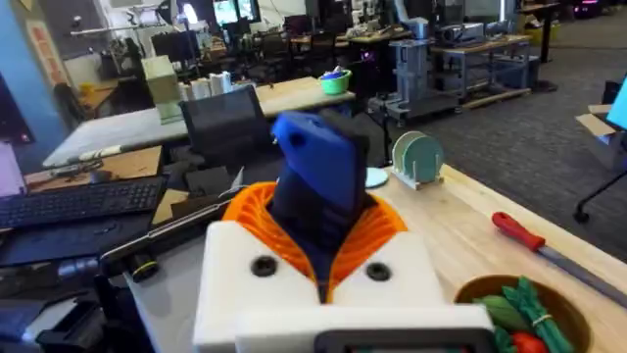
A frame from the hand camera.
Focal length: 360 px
- Depth reading at the surface at (120, 191)? Use a full sentence.
- The range from the camera to the surface at (120, 191) is 1.02 m.
- the surface at (298, 102) or the surface at (478, 163) nearer to camera
Use a full sentence.
- The nearer to the camera, of the surface at (298, 102) and the surface at (478, 163), is the surface at (298, 102).
- Depth estimate for the surface at (87, 21), please. Use a full sentence.
- The scene depth at the surface at (87, 21) is 5.51 m.
- If you measured straight from the surface at (298, 102) to the surface at (478, 163) with a ruler, what would you get? Use a full sentence.
- The vector from the surface at (298, 102) to the surface at (478, 163) has a length of 1.67 m.
- Is the surface at (427, 86) in front of the surface at (450, 160), as seen from the camera? Reply YES or NO.
- NO.
- distance from camera to the surface at (588, 135)? Use a full sentence.
- The range from the camera to the surface at (588, 135) is 3.17 m.
- What is the distance between the surface at (427, 86) and the surface at (588, 135), measured point to point? Use a full sentence.
- The actual distance between the surface at (427, 86) and the surface at (588, 135) is close to 1.77 m.
